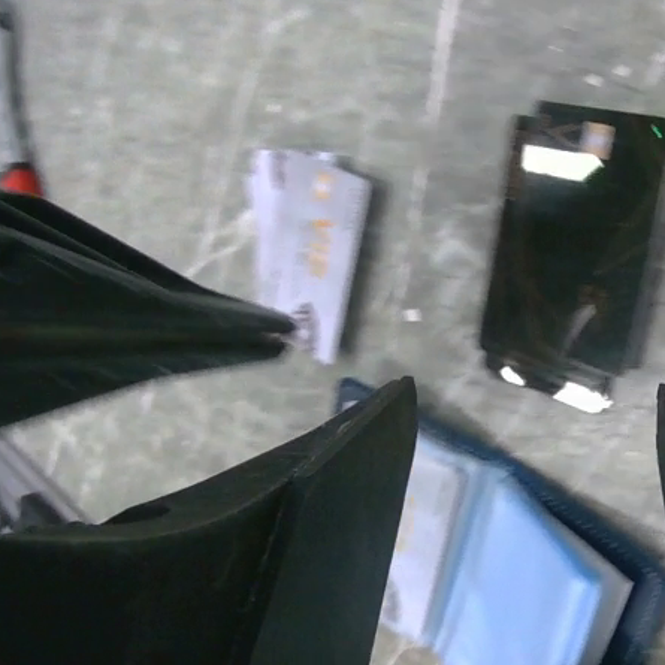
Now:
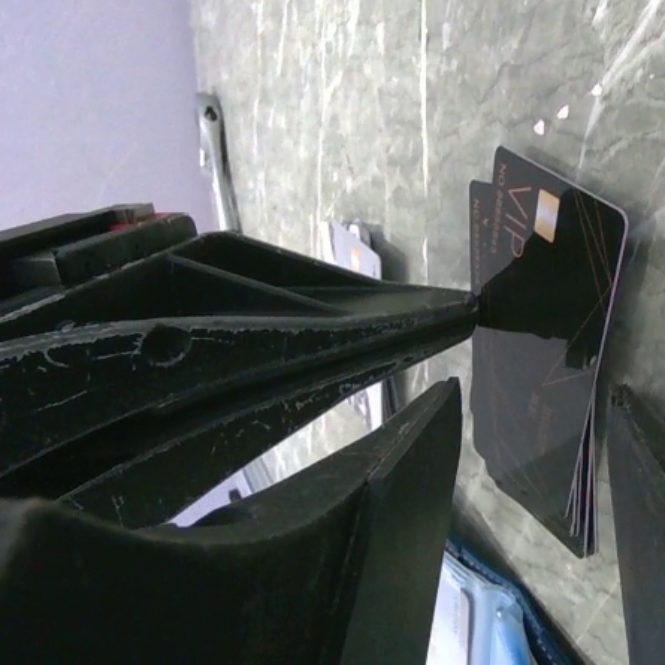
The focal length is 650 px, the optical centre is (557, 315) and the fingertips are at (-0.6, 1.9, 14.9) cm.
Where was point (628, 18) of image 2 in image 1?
out of view
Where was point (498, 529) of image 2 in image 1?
[485, 418]
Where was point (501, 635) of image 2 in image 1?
[496, 501]
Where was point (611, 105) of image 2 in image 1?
out of view
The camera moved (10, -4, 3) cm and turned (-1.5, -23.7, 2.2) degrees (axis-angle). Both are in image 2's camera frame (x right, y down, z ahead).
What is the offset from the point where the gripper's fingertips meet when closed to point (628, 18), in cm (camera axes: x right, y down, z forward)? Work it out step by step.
Same point in image 1: out of view, so can't triangulate
Depth ≈ 13.3 cm
Right of the camera = (x - centre x) × depth / focal length = (628 - 557) × 13.3 / 650 = 1.5 cm
Down from the camera = (y - centre y) × depth / focal length = (18 - 315) × 13.3 / 650 = -6.1 cm
Offset = (right, down, depth) - fingertips = (1.5, -6.1, 13.3) - (-0.6, 1.9, 14.9) = (2.1, -8.0, -1.6) cm
If I closed now, would that point be between the fingertips? no
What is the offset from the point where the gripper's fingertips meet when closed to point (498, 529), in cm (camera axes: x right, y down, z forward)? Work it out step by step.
Same point in image 1: (485, 418)
Lens distortion: small
With the camera's turn undone = (485, 418) rotated by (1.5, 23.7, -2.2) degrees = (764, 402)
Parallax in x = 764 - 498 = 266 px
Pixels from centre = 764 - 557 = 207 px
Depth = (focal length × move right - pixels from centre × move ahead) / parallax = (650 × 10 - 207 × 3) / 266 = (6500 - 621) / 266 = 5879 / 266 = 22.1 cm
Right of the camera = (x - centre x) × depth / focal length = (498 - 557) × 22.1 / 650 = -2.0 cm
Down from the camera = (y - centre y) × depth / focal length = (529 - 315) × 22.1 / 650 = 7.3 cm
Offset = (right, down, depth) - fingertips = (-2.0, 7.3, 22.1) - (-0.6, 1.9, 14.9) = (-1.4, 5.4, 7.2) cm
If I closed now, would that point be between the fingertips? no
